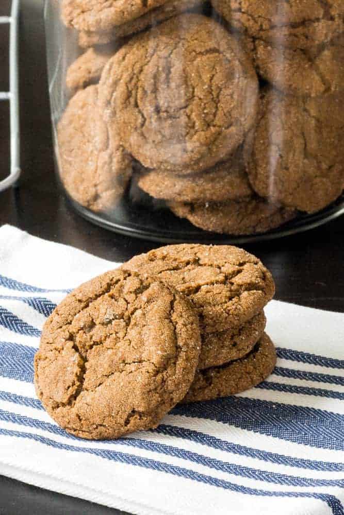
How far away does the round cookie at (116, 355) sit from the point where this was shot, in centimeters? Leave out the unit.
53.3
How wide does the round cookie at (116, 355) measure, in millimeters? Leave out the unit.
72
